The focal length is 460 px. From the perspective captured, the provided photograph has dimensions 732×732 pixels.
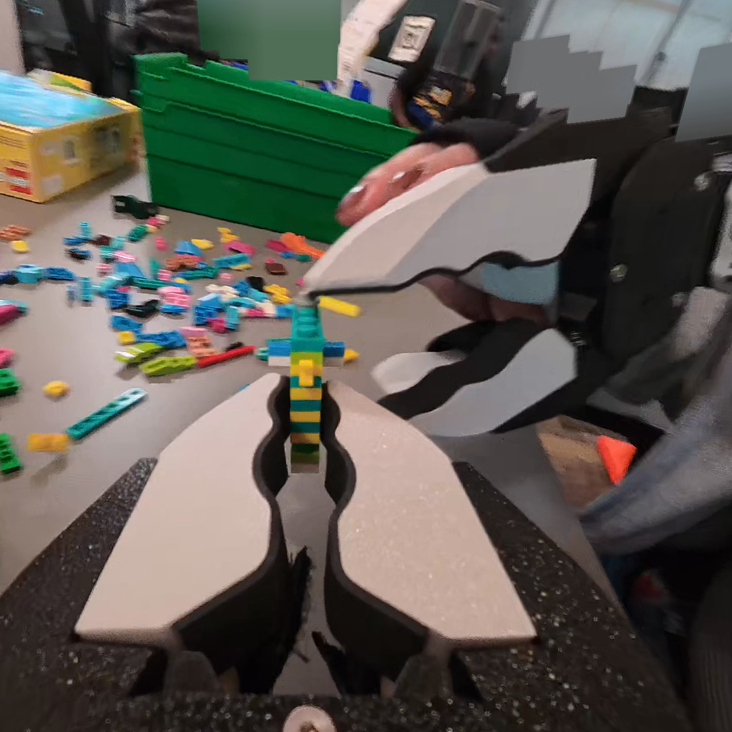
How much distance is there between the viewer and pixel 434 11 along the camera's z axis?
5.11m

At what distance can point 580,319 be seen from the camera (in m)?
0.18

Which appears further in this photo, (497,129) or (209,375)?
(209,375)

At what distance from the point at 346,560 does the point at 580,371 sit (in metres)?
0.14

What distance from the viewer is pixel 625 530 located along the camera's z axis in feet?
1.00

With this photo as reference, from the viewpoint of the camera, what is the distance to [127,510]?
7.4 centimetres

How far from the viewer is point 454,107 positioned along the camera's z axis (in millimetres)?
2977

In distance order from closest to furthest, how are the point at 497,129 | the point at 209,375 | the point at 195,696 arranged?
1. the point at 195,696
2. the point at 497,129
3. the point at 209,375

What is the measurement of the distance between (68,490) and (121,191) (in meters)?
0.44

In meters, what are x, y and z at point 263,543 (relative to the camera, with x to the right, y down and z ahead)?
(-0.017, 0.030, 0.072)

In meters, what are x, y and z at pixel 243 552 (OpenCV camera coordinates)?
(-0.020, 0.031, 0.070)

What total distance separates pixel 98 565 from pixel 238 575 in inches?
0.88

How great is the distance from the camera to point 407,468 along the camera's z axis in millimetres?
94

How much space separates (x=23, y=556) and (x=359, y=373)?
23.1 cm

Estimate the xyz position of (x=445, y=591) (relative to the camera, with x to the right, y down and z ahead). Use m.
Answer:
(0.012, 0.035, 0.068)

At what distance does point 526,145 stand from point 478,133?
0.02m

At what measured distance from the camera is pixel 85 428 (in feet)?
0.68

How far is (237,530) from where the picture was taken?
74mm

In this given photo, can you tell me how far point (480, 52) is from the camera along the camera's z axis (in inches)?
105.15

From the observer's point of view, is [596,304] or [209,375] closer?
[596,304]

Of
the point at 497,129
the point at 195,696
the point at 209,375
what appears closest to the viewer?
the point at 195,696

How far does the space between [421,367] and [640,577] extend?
0.919 ft
